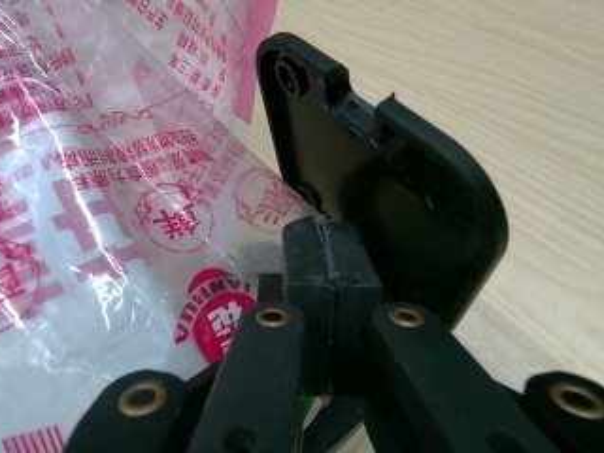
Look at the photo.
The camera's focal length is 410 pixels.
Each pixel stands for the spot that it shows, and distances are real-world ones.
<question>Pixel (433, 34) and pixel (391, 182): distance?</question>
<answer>0.309 meters</answer>
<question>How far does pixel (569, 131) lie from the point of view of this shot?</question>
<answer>0.275 meters</answer>
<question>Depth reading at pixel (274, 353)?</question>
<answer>0.062 meters</answer>
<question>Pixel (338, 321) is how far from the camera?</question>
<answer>0.080 meters</answer>
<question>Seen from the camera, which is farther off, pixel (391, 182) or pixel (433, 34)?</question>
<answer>Pixel (433, 34)</answer>
